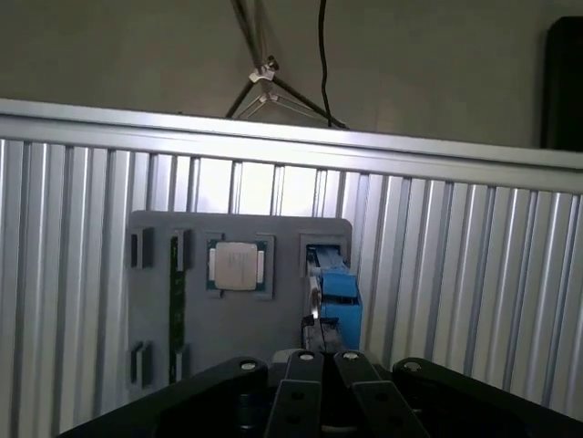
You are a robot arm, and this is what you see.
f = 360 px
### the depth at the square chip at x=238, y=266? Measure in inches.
12.7 inches from the camera.

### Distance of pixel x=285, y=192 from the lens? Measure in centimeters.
I'd say 34.2 centimeters.

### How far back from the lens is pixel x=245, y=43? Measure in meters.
Somewhere near 1.164 meters.

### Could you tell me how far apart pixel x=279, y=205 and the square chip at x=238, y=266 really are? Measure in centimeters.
It's about 6.9 centimeters.

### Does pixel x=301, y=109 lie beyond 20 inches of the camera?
Yes

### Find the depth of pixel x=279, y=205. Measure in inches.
Pixel x=279, y=205 sits about 13.5 inches away.

